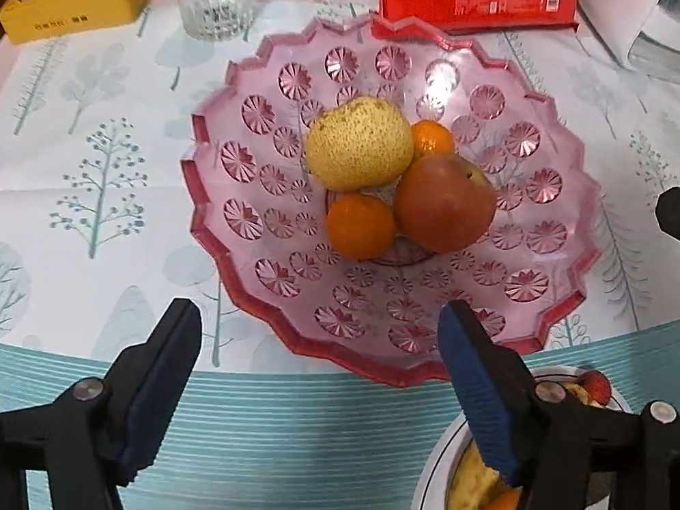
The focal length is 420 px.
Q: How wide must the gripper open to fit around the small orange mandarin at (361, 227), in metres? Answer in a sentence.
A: To grasp the small orange mandarin at (361, 227), the gripper must open about 0.044 m.
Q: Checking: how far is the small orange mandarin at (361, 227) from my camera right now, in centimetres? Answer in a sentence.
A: The range from the camera to the small orange mandarin at (361, 227) is 25.7 cm.
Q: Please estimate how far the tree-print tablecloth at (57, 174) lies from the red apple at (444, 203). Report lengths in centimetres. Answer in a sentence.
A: The tree-print tablecloth at (57, 174) and the red apple at (444, 203) are 30.4 cm apart.
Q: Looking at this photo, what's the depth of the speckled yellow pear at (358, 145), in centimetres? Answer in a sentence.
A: The camera is separated from the speckled yellow pear at (358, 145) by 25.9 cm.
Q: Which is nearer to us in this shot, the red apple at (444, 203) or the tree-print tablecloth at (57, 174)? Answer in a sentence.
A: Out of the red apple at (444, 203) and the tree-print tablecloth at (57, 174), closest to the camera is the red apple.
